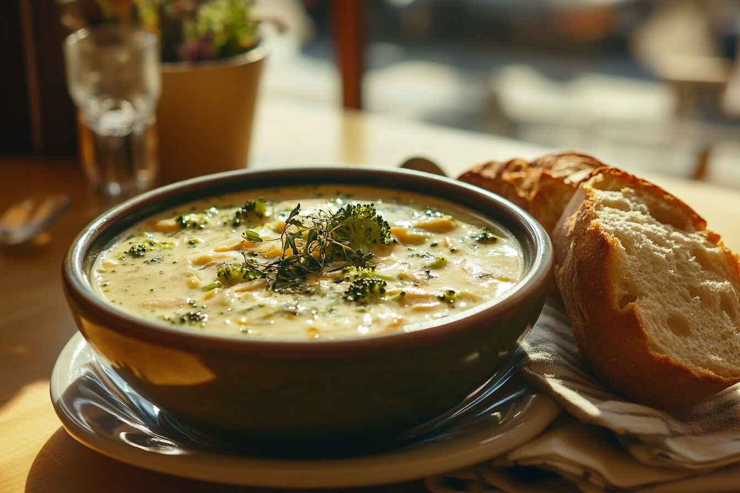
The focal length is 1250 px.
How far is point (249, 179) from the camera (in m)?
0.526
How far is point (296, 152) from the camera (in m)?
0.753
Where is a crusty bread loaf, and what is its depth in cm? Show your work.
Location: (536, 182)
Edge pixels: (460, 180), (604, 165)
Size in pixels = sqrt((604 - 460)**2 + (180 - 165)**2) = 145 px
True size ~ 6.1 cm
Depth = focal length * true size / size in pixels = 1250 * 6.1 / 145 = 52.6 cm
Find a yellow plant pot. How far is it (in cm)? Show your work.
Location: (207, 114)
Edge pixels: (167, 182), (256, 47)
Size in pixels = sqrt((256 - 167)**2 + (182 - 47)**2) = 162 px
True size ~ 8.6 cm
Depth = focal length * true size / size in pixels = 1250 * 8.6 / 162 = 66.4 cm
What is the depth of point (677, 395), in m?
0.425
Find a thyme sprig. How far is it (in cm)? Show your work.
Location: (318, 245)
Edge pixels: (241, 269), (386, 223)
Size in pixels = sqrt((386 - 241)**2 + (269 - 223)**2) = 152 px
True size ~ 5.6 cm
Depth = focal length * true size / size in pixels = 1250 * 5.6 / 152 = 46.1 cm
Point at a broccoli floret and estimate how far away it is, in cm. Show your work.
Location: (359, 227)
Edge pixels: (331, 220), (390, 235)
Size in pixels = sqrt((390 - 331)**2 + (235 - 220)**2) = 61 px
True size ~ 2.2 cm
Depth = focal length * true size / size in pixels = 1250 * 2.2 / 61 = 45.1 cm
